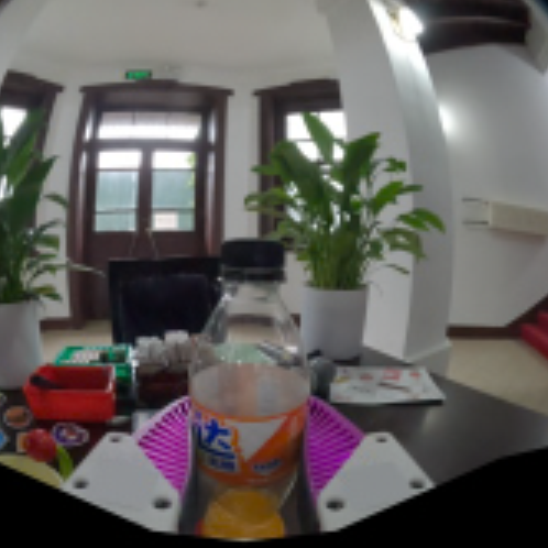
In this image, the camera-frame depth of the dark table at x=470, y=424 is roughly 0.31 m.
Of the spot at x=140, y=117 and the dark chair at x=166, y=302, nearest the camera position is the dark chair at x=166, y=302.
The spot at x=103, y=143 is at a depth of 2.90 m.
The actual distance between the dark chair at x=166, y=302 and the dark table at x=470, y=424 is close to 0.90 m.
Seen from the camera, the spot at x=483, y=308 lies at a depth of 2.43 m.
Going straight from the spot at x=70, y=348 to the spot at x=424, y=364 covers 1.40 m.
